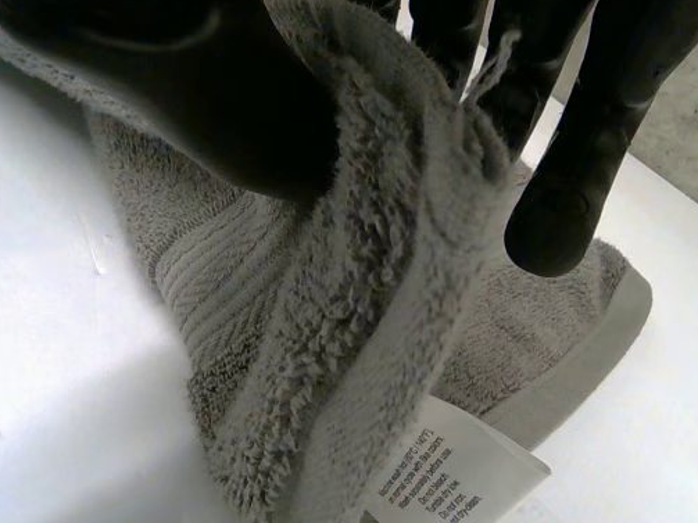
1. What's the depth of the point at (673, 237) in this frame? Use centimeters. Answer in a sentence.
Relative to the camera, the point at (673, 237) sits at a depth of 47.2 cm.
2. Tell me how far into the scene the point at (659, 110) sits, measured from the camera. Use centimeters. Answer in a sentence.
Measured from the camera, the point at (659, 110) is 60.1 cm away.
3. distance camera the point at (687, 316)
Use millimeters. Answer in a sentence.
The distance between the lens and the point at (687, 316) is 353 mm.
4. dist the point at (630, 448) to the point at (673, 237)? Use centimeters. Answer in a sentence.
The point at (630, 448) and the point at (673, 237) sit about 31.0 cm from each other.
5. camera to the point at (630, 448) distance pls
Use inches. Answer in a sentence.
The point at (630, 448) appears at a camera distance of 9.1 in.
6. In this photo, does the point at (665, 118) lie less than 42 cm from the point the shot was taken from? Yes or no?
No.
